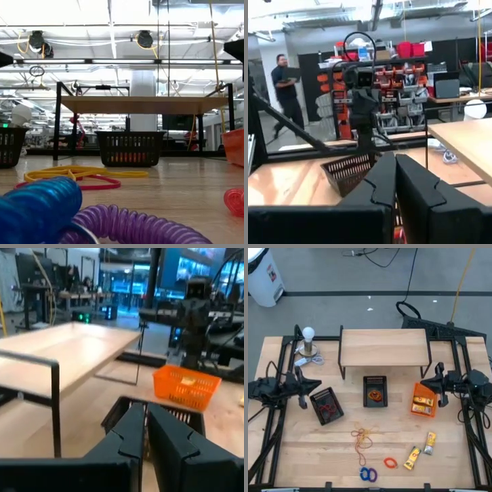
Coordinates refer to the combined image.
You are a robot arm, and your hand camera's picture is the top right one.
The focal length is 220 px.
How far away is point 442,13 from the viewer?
12.865 ft

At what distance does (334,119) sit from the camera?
8.770 ft

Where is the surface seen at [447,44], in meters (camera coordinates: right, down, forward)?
(1.381, -1.367, 3.878)

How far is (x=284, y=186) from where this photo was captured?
57.0 cm

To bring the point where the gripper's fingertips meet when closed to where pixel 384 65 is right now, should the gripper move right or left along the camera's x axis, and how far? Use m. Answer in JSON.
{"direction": "right", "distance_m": 0.135}

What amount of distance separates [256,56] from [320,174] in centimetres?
442.4

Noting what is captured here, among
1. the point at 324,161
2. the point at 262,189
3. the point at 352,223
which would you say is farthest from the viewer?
the point at 324,161

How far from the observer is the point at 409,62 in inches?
85.45

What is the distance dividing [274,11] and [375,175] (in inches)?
175.11

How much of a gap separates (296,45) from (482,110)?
4227mm

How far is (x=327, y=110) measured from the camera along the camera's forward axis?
272.5 cm

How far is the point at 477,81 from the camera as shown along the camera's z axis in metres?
2.524

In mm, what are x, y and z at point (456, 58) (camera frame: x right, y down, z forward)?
(1546, -1133, 3899)

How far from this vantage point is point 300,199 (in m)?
0.499

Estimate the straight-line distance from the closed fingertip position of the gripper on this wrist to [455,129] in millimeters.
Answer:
319

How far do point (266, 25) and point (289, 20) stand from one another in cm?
45.9

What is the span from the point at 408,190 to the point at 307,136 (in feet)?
2.282

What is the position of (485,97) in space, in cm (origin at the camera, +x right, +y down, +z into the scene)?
(111.4, -23.9, 210.5)

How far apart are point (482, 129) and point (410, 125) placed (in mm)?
1936

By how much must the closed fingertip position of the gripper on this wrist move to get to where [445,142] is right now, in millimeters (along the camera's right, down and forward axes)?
(108, 14, 236)

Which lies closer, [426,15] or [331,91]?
[331,91]

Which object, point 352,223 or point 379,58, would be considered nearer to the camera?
point 352,223

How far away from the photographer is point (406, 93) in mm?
2233

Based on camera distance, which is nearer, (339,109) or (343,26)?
(339,109)

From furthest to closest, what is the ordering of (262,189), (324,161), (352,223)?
(324,161) > (262,189) > (352,223)

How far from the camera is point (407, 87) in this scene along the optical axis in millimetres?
2190

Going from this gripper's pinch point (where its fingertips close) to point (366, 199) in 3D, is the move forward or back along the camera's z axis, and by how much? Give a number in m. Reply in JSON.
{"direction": "back", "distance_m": 0.048}
